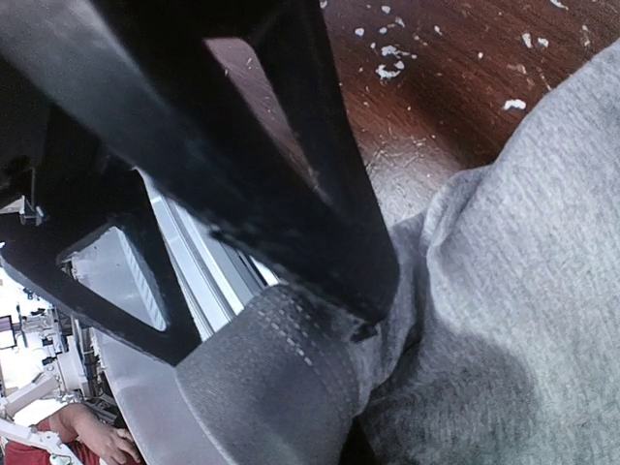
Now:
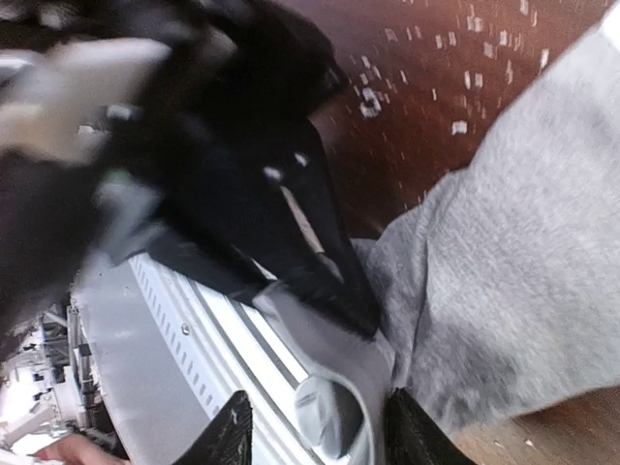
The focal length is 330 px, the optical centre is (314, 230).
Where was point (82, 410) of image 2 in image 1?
[85, 380]
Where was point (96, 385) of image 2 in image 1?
[97, 356]
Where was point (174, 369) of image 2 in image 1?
hidden
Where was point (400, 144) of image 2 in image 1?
[430, 120]
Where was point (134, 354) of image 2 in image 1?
hidden
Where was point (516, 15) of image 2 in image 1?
out of view
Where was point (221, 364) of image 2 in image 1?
hidden
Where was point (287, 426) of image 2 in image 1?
hidden
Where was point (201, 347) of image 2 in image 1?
hidden
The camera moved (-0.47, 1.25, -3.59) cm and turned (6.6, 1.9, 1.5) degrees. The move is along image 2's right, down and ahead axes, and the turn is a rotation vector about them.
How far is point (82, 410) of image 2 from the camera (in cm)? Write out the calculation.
Same point in image 1: (85, 380)
Lens distortion: too large to triangulate
Estimated depth ~ 62.3 cm
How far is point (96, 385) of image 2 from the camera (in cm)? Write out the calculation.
Same point in image 1: (97, 356)
Lens distortion: too large to triangulate
Estimated depth ~ 58.1 cm
